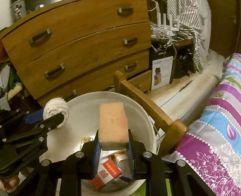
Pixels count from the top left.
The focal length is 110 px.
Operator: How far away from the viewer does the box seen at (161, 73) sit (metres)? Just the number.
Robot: 0.894
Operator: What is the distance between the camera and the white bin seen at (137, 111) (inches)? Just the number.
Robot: 9.5
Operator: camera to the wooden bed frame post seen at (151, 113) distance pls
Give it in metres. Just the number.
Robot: 0.248
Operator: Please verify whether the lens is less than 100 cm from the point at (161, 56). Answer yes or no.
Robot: yes
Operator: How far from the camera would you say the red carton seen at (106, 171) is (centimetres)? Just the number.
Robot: 25.4
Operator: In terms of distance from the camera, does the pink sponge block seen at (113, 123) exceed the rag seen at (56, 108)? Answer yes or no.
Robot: no
